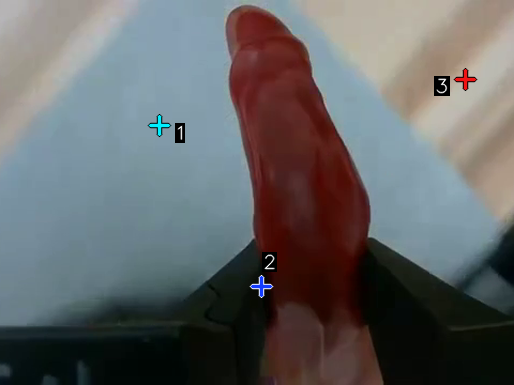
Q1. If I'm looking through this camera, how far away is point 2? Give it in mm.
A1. approx. 86 mm

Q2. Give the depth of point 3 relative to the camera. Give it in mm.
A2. approx. 284 mm

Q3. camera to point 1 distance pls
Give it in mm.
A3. approx. 267 mm

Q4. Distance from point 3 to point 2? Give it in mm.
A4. approx. 291 mm

